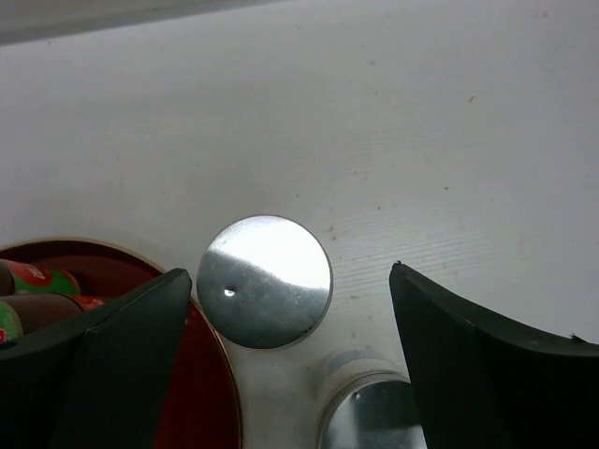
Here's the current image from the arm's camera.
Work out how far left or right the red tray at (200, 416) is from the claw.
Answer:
About 7.1 centimeters left.
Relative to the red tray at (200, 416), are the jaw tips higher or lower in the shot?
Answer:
In the shot, the jaw tips appear higher than the red tray at (200, 416).
